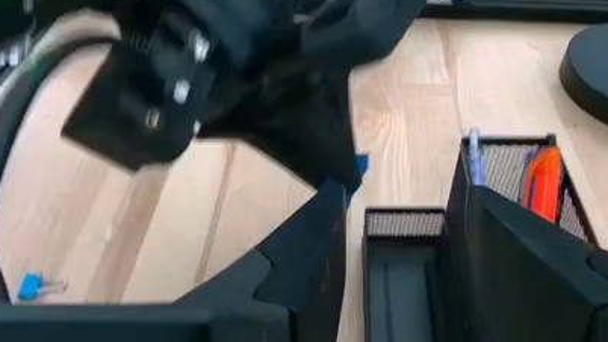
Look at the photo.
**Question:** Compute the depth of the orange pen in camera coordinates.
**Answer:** Maybe 24.3 centimeters.

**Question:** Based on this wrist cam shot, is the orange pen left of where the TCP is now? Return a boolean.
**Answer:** False

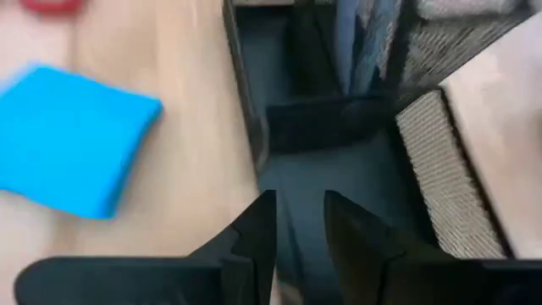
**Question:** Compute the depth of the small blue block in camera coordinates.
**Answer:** Maybe 14.4 centimeters.

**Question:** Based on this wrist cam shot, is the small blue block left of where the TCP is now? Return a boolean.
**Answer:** True

